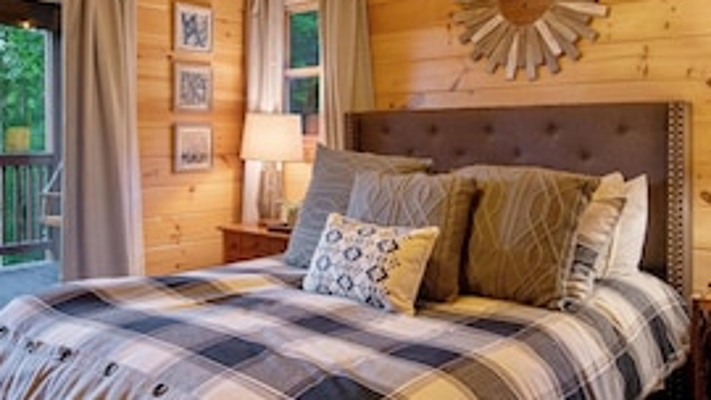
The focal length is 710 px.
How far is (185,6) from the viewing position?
4096mm

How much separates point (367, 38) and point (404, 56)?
0.24 metres

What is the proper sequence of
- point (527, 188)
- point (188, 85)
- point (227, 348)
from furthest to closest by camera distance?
1. point (188, 85)
2. point (527, 188)
3. point (227, 348)

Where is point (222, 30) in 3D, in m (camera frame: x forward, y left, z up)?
(4.33, 0.85, 1.07)

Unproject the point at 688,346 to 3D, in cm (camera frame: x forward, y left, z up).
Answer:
(279, -122, -53)

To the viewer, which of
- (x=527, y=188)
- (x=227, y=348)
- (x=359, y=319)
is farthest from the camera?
(x=527, y=188)

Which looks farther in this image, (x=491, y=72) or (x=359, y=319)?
(x=491, y=72)

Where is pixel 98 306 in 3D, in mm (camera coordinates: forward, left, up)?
(2187, 803, -325)

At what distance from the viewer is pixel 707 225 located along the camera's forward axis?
3.01m

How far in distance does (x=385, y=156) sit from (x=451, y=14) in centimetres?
85

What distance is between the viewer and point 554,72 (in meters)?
3.33

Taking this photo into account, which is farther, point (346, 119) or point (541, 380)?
point (346, 119)

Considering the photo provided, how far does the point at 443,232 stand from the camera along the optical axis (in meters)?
2.51

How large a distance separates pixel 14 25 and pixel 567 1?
2.69 meters

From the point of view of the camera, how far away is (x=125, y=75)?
3.67m

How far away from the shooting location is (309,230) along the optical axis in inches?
118

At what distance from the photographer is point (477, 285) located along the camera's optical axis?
2.52 metres

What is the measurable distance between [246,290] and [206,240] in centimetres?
194

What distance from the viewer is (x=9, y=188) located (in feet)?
11.5

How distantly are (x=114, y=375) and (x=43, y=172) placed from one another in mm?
2205

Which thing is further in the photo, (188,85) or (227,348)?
(188,85)

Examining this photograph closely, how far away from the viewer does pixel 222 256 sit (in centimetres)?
436

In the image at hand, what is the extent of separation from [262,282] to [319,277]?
0.24 m
